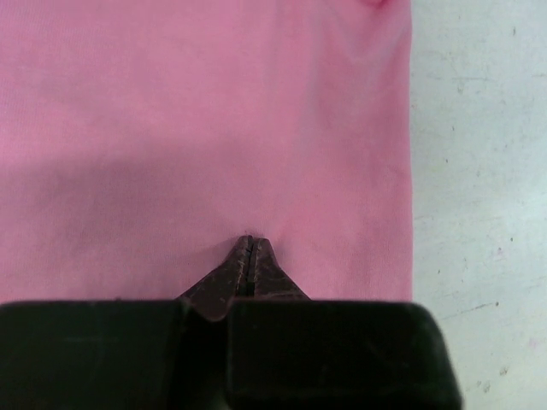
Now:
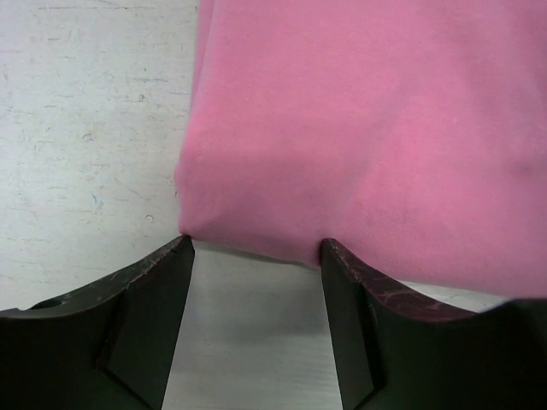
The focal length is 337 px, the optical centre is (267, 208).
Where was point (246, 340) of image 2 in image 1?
out of view
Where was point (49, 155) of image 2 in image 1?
out of view
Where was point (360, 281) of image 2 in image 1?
on the gripper
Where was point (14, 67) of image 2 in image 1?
out of view
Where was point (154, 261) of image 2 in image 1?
on the gripper
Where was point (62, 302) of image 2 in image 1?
on the gripper
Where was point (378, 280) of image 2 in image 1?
on the gripper
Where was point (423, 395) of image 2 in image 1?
on the gripper
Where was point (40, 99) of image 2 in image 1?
out of view
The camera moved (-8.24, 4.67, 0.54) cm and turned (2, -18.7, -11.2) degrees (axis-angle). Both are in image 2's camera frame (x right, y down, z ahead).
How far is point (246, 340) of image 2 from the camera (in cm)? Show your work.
Same point in image 1: out of view, so can't triangulate
Depth ~ 16.2 cm
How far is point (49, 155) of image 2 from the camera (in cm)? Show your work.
Same point in image 1: out of view, so can't triangulate
Depth ~ 15.8 cm
